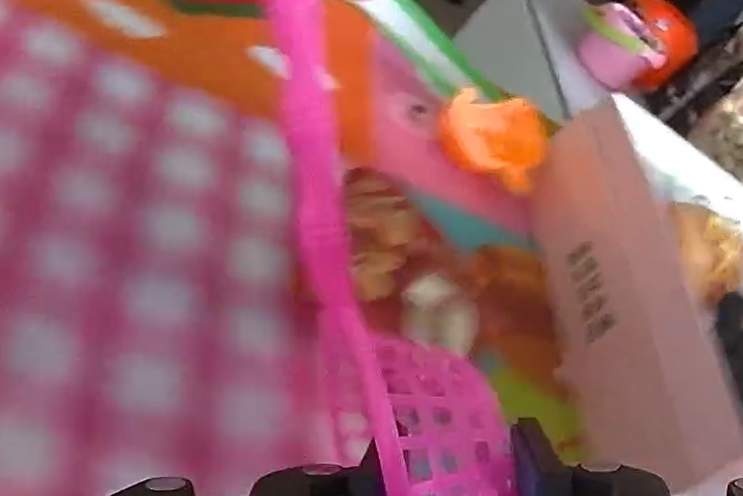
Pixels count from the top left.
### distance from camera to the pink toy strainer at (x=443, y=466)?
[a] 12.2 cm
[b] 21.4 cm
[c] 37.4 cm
[a] 12.2 cm

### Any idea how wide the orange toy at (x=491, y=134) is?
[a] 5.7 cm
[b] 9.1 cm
[a] 5.7 cm

